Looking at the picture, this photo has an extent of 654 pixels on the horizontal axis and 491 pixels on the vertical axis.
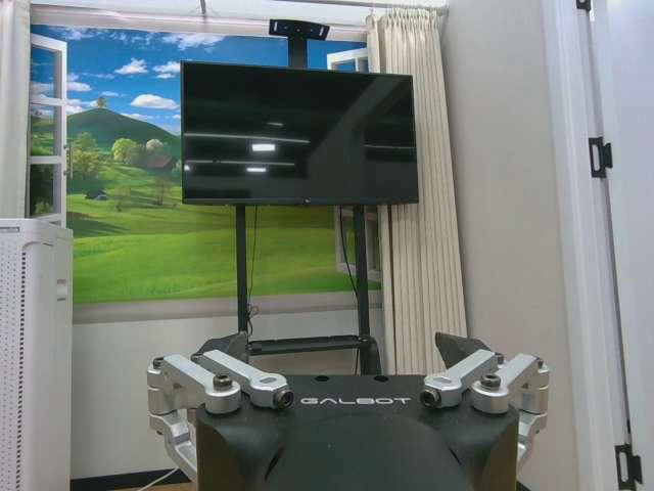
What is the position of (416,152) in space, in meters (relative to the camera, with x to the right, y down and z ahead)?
(0.397, -0.401, 1.681)

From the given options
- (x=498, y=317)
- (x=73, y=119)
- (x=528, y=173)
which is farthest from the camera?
(x=73, y=119)

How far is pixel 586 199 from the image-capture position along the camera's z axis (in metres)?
1.19

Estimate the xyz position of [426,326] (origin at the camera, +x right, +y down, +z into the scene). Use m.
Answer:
(0.454, 0.341, 1.732)

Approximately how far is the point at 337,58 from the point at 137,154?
103.1 cm

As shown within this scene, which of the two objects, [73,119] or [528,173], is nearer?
[528,173]

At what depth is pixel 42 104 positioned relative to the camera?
168.7 centimetres

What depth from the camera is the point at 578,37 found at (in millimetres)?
1253

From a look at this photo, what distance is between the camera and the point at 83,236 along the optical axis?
5.505ft

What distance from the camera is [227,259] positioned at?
1764mm

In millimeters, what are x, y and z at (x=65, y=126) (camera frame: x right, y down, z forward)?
(-1097, -522, 1696)

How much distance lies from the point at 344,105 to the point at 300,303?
2.851 ft

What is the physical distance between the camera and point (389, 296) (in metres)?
1.74

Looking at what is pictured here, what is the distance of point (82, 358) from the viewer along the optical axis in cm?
165.0

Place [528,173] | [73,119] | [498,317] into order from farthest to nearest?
[73,119] → [498,317] → [528,173]

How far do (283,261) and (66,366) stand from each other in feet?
2.96

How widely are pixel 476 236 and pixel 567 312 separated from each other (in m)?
0.55

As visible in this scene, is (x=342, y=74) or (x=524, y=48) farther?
(x=342, y=74)

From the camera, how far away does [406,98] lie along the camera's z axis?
1.69 m

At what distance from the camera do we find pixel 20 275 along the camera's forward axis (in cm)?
116.6

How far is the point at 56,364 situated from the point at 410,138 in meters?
1.55

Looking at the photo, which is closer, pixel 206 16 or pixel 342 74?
pixel 342 74

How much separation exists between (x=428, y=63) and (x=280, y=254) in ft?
3.64
